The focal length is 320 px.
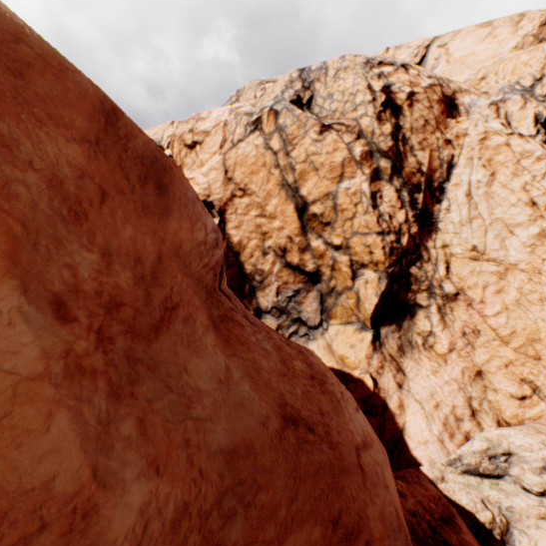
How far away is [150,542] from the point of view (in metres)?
1.64

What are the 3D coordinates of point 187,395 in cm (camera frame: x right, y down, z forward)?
(-64, 90, 237)

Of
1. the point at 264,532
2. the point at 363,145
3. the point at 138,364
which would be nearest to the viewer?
the point at 138,364

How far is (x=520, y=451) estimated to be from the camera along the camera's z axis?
529 inches

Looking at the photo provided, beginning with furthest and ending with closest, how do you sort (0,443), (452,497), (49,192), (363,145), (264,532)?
(363,145) → (452,497) → (264,532) → (49,192) → (0,443)

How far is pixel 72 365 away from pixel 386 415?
17234 millimetres

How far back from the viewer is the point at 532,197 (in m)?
19.8

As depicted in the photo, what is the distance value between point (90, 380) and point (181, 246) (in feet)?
5.50

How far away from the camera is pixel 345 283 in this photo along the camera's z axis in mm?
19376

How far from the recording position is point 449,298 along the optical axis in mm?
18823

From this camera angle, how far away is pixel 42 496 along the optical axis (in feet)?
4.17

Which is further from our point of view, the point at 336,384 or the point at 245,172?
the point at 245,172

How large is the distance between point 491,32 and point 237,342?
65505mm

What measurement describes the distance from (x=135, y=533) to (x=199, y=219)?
2.61 m

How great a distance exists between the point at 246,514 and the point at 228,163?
21.2m

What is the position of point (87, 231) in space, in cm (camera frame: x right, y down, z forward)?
(-111, -25, 188)

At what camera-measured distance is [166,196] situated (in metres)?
2.88

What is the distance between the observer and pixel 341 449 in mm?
3543

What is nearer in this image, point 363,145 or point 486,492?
point 486,492

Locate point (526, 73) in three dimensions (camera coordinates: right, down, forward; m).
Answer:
(18.10, -14.31, 22.79)

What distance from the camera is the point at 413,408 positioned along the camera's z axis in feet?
53.5

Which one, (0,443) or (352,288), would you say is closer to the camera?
(0,443)

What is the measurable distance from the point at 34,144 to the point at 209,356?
1.95 metres
